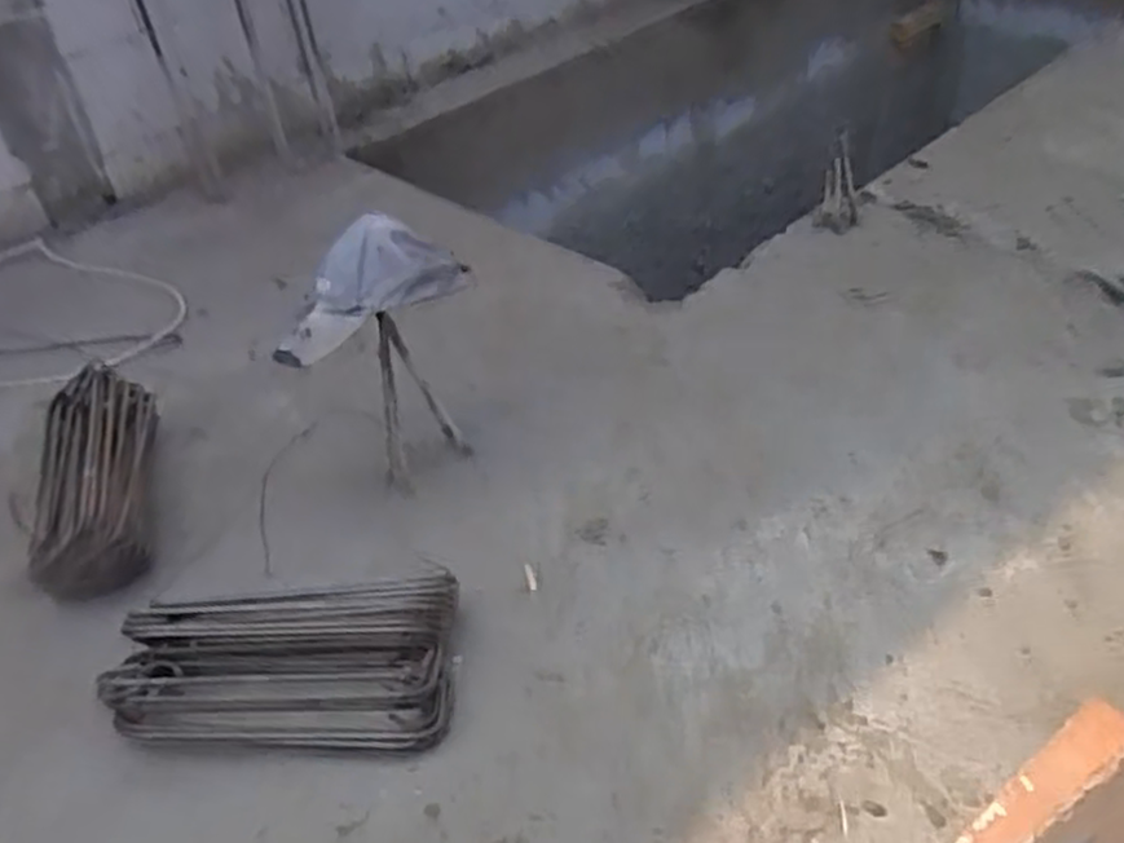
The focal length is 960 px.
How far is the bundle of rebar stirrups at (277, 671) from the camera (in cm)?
113.5
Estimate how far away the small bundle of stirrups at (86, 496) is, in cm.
140.7
